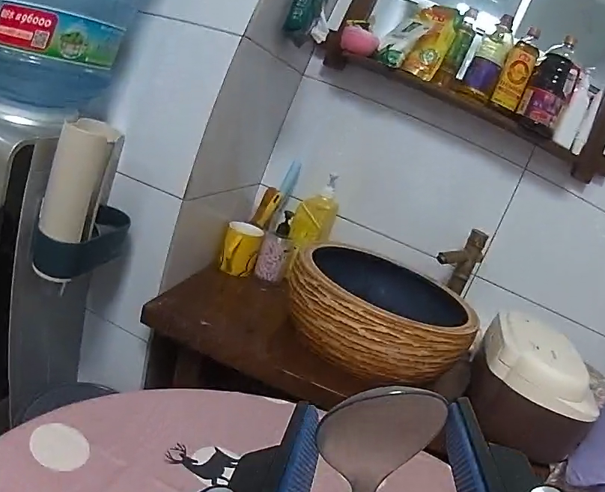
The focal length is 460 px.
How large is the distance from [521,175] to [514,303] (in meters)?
0.332

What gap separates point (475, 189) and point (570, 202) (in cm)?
25.0

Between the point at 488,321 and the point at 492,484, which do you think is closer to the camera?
the point at 492,484

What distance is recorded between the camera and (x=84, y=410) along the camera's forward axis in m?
0.486

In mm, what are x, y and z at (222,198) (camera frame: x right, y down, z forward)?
(-173, -101, 971)

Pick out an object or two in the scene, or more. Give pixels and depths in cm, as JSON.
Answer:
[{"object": "rice cooker", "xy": [533, 385], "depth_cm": 62.8}, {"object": "woven basin", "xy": [383, 317], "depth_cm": 71.7}, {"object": "wooden counter", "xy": [233, 317], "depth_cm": 85.5}, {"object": "steel spoon", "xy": [379, 437], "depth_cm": 12.3}]

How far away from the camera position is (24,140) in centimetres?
54.7

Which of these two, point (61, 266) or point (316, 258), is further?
point (316, 258)

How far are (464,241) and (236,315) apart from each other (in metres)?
0.589

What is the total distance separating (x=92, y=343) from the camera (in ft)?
3.007

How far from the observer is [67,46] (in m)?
0.591

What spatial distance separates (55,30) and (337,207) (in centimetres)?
75.1

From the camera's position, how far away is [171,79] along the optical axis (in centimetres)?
76.3

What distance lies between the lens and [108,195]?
831 mm

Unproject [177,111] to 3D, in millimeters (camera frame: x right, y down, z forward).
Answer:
(-227, -238, 771)

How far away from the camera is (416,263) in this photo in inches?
44.29

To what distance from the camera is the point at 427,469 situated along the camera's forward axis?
1.927ft

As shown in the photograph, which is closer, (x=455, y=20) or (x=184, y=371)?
(x=184, y=371)
